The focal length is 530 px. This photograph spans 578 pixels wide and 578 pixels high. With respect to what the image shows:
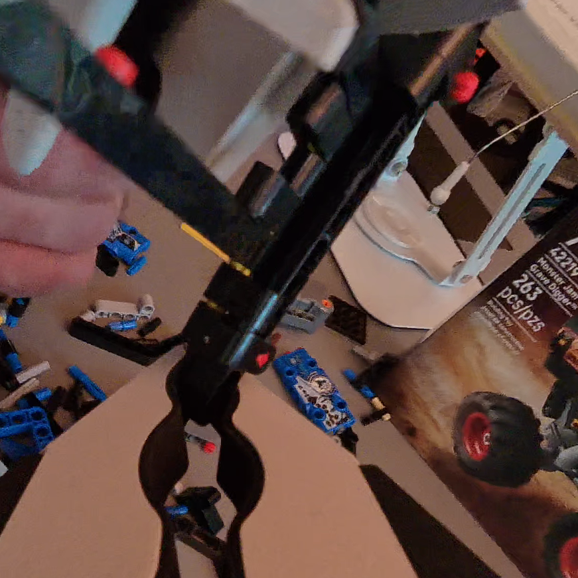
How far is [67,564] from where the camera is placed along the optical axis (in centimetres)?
6.3

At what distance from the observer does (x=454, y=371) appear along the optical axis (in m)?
0.318

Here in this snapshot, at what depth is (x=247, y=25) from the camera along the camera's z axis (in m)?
0.118

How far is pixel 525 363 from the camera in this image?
29.5 cm

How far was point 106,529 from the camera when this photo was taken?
70 mm
